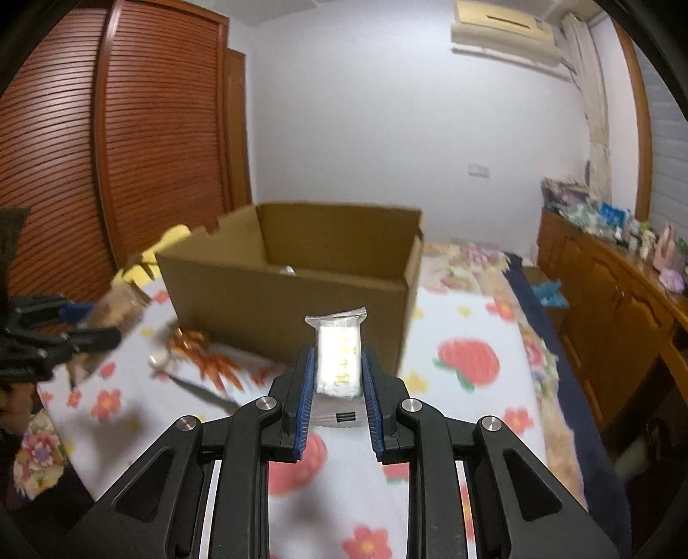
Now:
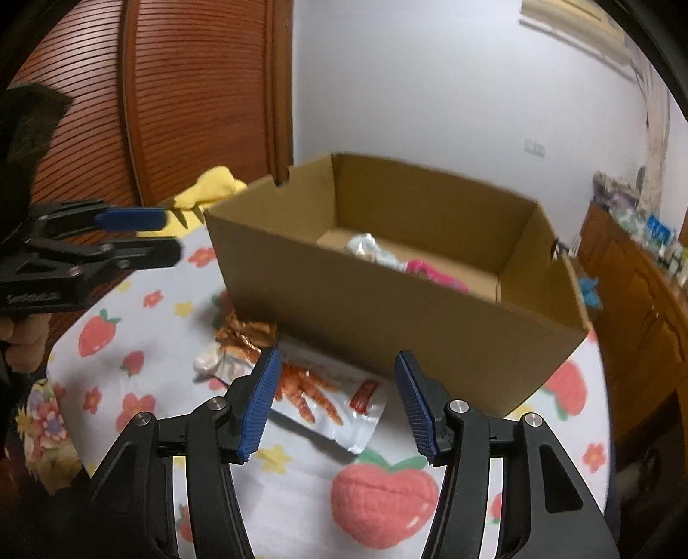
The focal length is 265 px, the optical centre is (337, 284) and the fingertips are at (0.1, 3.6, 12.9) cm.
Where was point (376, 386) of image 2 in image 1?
[272, 366]
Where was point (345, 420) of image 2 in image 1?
[245, 388]
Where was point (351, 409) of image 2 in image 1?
[251, 381]
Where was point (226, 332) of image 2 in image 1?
[173, 341]
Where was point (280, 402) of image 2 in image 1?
[203, 379]
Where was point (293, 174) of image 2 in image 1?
[222, 223]
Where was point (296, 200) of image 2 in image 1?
[226, 243]
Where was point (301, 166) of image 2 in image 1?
[229, 217]
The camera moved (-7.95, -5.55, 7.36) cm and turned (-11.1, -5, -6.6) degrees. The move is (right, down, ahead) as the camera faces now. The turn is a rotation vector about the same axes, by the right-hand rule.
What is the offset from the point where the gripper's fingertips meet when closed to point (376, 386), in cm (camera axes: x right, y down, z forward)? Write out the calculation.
Match in image 1: (272, 366)
Lens distortion: small
With the camera's turn undone = (272, 366) rotated by (11.1, 5, 6.6) degrees = (292, 305)
Parallax in x = 292 - 376 = -84 px
Pixels from centre = 292 - 337 = -45 px
Depth = (focal length * move right - pixels from centre * move ahead) / parallax = (265 * (-7.95) - (-45) * 7.36) / (-84) = (-2106.75 - (-331.2)) / (-84) = -1775.55 / (-84) = 21.1 cm
Right of the camera ~ 3.3 cm
Down from the camera ~ 8.6 cm
Offset = (right, down, depth) - fingertips = (3.3, 8.6, 21.1) - (0.1, 3.6, 12.9) = (3.2, 5.0, 8.2) cm
Between the fingers? no
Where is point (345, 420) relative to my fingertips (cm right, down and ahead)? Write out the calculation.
Match in image 1: (245, 388)
Lens distortion: large, but it mostly cancels out here
With the camera's turn undone = (245, 388) rotated by (11.1, 5, 6.6) degrees = (267, 322)
Parallax in y = 322 - 420 = -98 px
Pixels from centre = 322 - 284 = 38 px
Depth = (focal length * move down - pixels from centre * move ahead) / parallax = (265 * (-5.55) - 38 * 7.36) / (-98) = (-1470.75 - 279.68) / (-98) = -1750.43 / (-98) = 17.9 cm
Right of the camera ~ 0.6 cm
Down from the camera ~ 10.1 cm
Offset = (right, down, depth) - fingertips = (0.6, 10.1, 17.9) - (0.1, 3.6, 12.9) = (0.5, 6.5, 5.0) cm
Between the fingers? no
